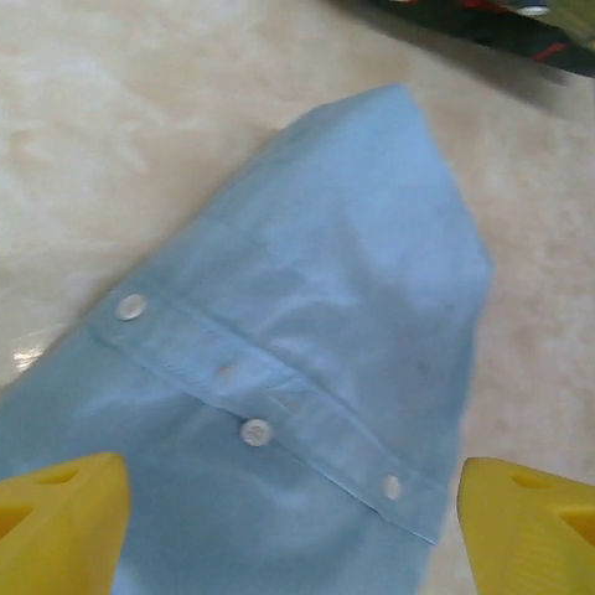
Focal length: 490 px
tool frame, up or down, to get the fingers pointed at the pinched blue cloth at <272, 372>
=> down
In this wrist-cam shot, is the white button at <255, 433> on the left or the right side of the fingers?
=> left
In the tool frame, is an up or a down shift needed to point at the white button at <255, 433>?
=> down
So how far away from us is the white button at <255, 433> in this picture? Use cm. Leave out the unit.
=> 19.3
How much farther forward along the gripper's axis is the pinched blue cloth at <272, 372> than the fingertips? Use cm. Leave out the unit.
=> 9.4
